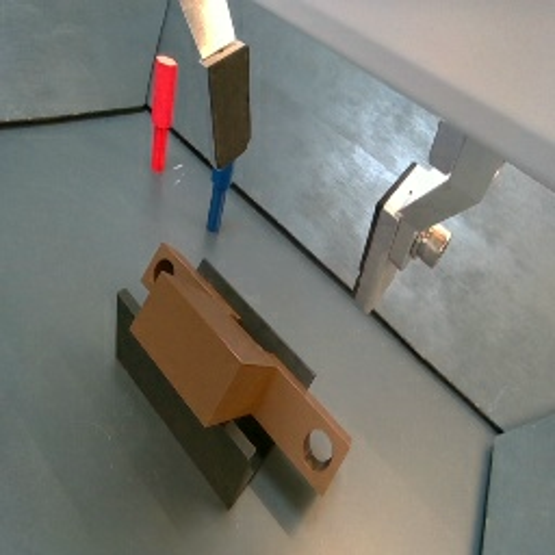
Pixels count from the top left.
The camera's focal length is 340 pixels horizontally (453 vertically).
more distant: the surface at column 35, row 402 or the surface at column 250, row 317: The surface at column 250, row 317.
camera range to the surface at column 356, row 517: 23.7 centimetres.
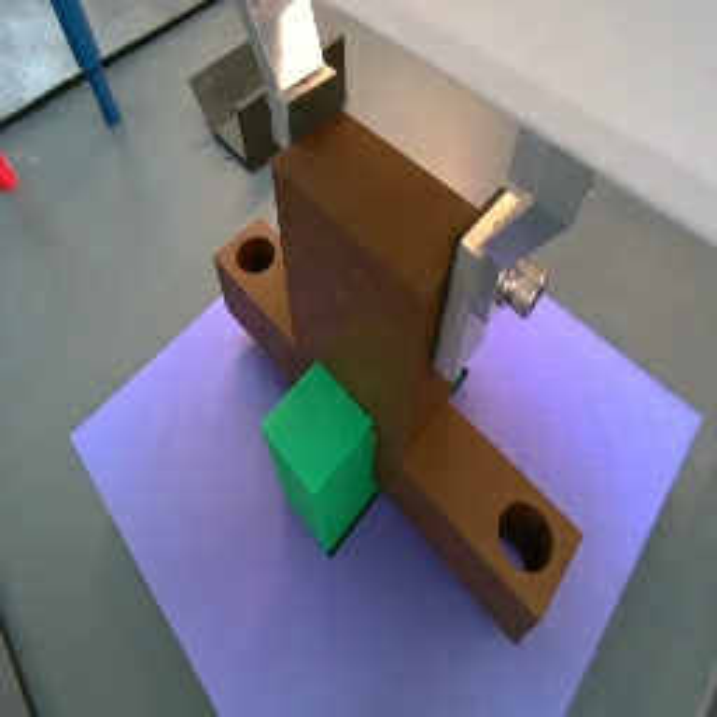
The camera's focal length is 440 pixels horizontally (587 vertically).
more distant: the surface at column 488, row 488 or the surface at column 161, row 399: The surface at column 161, row 399.
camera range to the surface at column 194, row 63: 48.1 centimetres.
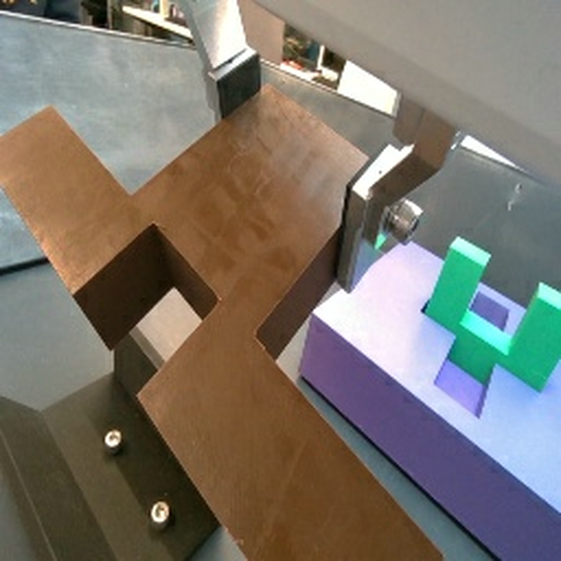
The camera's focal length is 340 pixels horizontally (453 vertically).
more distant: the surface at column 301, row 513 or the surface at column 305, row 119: The surface at column 305, row 119.
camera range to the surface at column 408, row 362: 26.5 centimetres.
